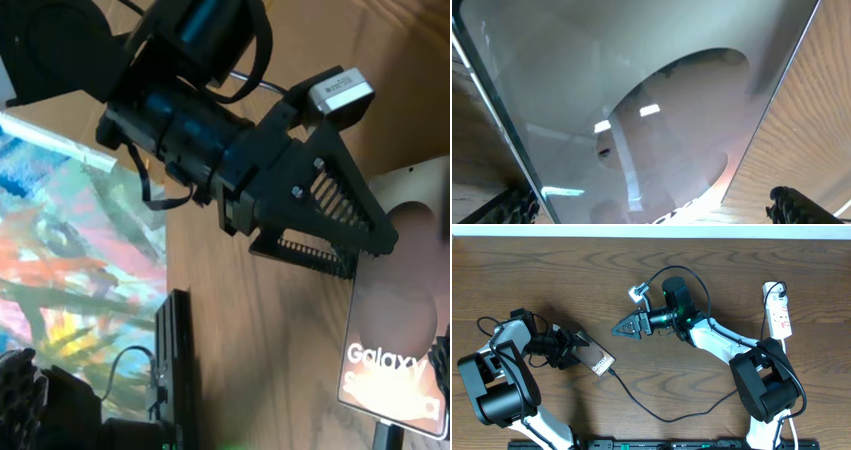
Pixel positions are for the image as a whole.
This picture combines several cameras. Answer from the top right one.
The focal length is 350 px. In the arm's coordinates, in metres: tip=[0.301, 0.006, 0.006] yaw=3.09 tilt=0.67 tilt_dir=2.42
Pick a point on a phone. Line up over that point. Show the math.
Phone: pixel (636, 70)
Spot straight below the gripper: (634, 171)
Gap right in the image ≈ 0.002 m
Gap up in the image ≈ 0.042 m
Image right, in the arm's axes = (cos(yaw), sin(yaw)) = (cos(3.09), sin(3.09)) = (-0.999, 0.052)
Image up, in the arm's axes = (-sin(yaw), cos(yaw)) = (-0.052, -0.999)
Move = gap right × image right + gap up × image up = 0.002 × (-0.999, 0.052) + 0.042 × (-0.052, -0.999) = (-0.004, -0.042) m
Goal = tip + move = (0.301, 0.006) + (-0.004, -0.042) = (0.297, -0.036) m
Length of the move = √((-0.004)² + (-0.042)²) = 0.042 m
Already lined up (within 0.02 m)? 0.042 ≥ 0.02, so no
